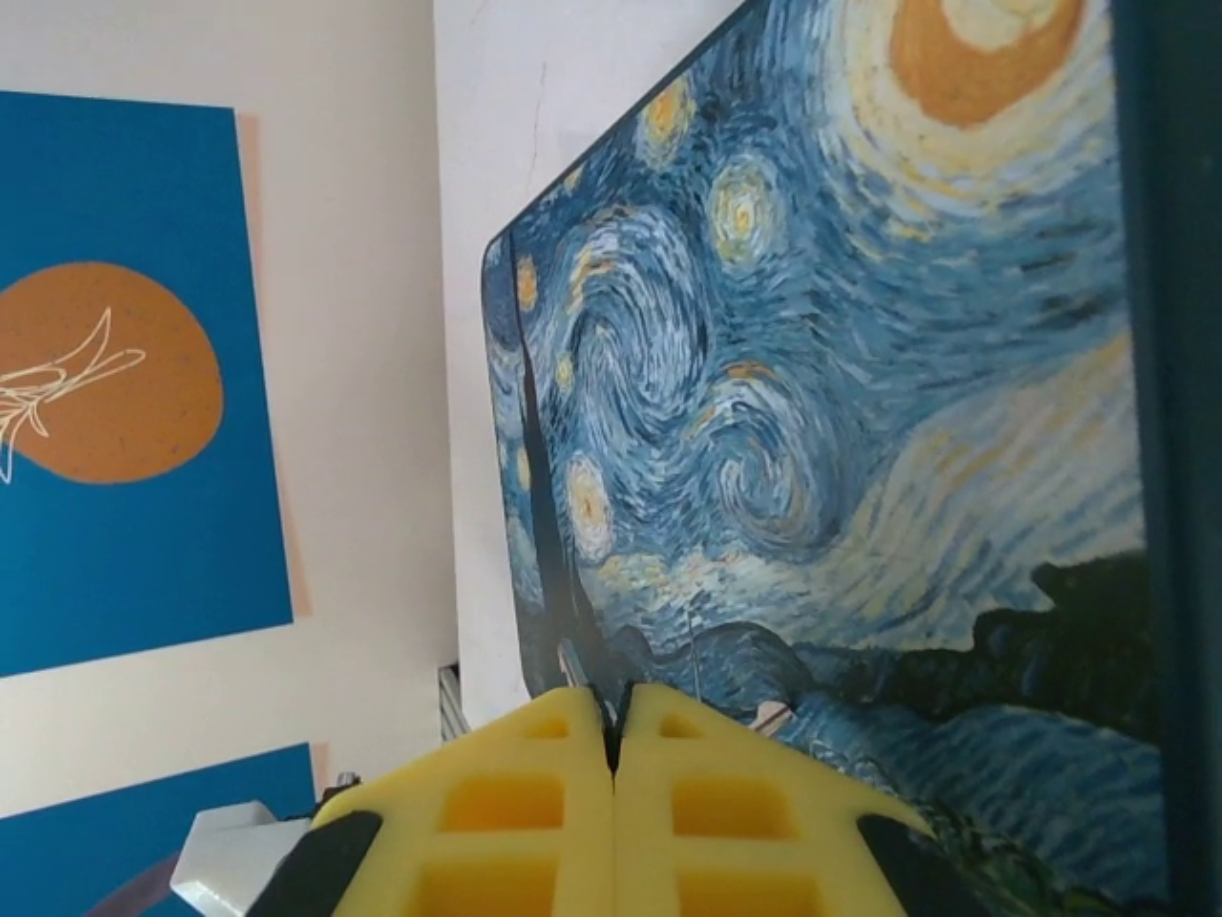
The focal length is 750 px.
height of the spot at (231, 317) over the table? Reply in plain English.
It's 14.3 centimetres up.
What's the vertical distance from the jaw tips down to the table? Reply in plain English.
The tips are 10.1 centimetres up.
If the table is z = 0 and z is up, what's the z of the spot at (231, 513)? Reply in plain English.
Its height is 16.1 centimetres.
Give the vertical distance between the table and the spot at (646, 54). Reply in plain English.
It's 0.0 centimetres up.
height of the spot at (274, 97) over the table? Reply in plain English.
Its height is 9.8 centimetres.
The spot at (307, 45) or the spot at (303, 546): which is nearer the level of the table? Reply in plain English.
It's the spot at (307, 45).
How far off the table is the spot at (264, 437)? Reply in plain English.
It's 12.9 centimetres up.
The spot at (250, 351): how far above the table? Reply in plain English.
It's 13.3 centimetres up.
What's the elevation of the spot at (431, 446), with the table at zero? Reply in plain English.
Its height is 0.0 centimetres.
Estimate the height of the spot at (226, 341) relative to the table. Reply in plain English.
It's 14.9 centimetres up.
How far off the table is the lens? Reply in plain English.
It's 13.8 centimetres up.
